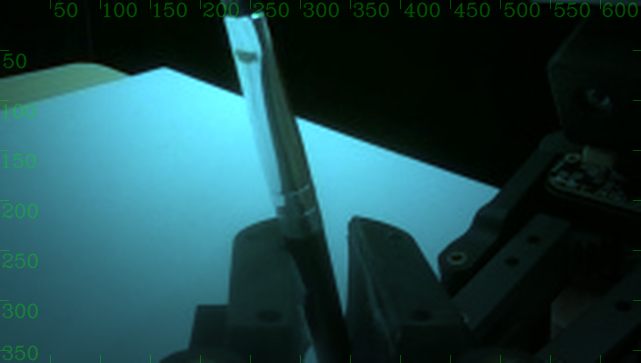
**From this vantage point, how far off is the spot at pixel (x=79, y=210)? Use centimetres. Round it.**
Depth: 35cm.

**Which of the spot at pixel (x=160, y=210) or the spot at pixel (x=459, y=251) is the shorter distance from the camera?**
It's the spot at pixel (x=459, y=251).

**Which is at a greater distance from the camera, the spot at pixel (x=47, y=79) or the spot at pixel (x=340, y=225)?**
The spot at pixel (x=47, y=79) is the more distant one.

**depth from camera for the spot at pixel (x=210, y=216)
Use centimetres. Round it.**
I'd say 38cm.

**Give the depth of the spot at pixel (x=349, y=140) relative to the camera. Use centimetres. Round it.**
Approximately 53cm.

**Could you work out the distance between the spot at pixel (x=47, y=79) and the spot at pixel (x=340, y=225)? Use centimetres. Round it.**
Estimated: 35cm.

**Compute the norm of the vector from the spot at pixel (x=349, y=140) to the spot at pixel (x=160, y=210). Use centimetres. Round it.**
Roughly 21cm.

